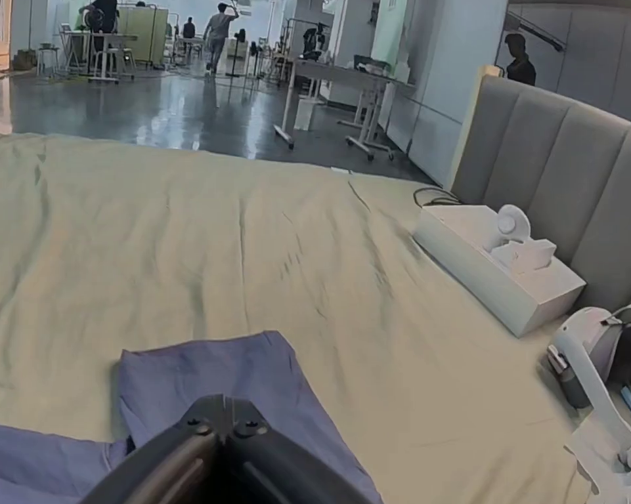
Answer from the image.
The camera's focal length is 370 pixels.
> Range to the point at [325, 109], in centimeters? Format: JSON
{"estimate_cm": 522}
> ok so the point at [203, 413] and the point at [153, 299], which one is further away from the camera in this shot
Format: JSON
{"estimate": "point at [153, 299]"}
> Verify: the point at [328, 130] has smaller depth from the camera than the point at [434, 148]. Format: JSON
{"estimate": false}
